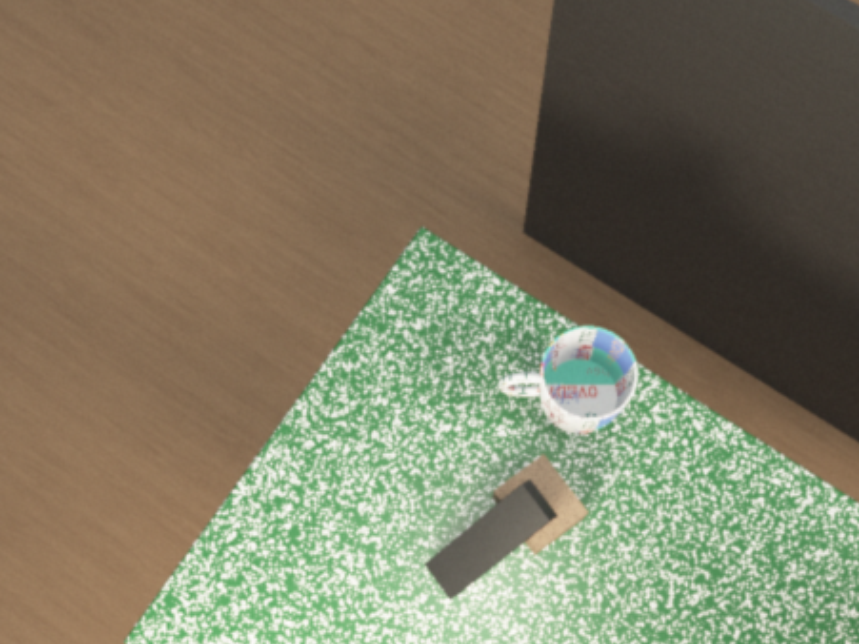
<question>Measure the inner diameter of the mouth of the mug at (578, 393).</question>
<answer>9.0 cm</answer>
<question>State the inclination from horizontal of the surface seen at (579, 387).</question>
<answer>0 degrees</answer>
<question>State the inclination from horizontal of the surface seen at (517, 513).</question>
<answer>33 degrees</answer>
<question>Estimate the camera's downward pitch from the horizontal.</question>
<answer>74 degrees</answer>
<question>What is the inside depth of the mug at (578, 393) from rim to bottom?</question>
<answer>9.9 cm</answer>
